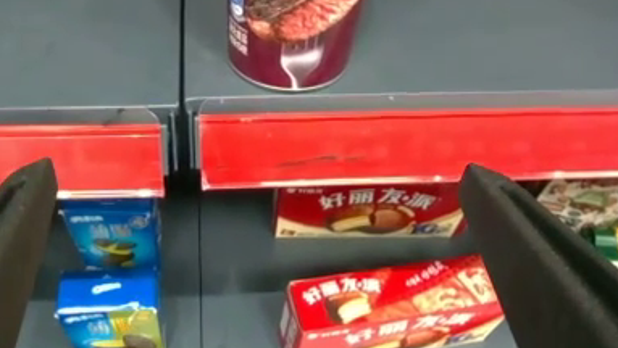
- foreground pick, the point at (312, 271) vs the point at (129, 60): point at (129, 60)
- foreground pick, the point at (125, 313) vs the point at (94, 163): point at (94, 163)
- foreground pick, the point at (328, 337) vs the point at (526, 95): point at (526, 95)
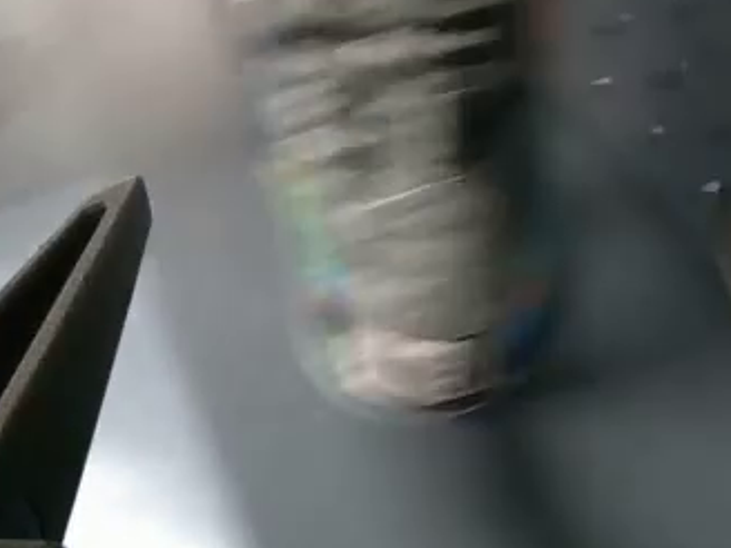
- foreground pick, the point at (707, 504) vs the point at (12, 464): point at (12, 464)
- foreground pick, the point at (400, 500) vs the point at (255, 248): point at (400, 500)
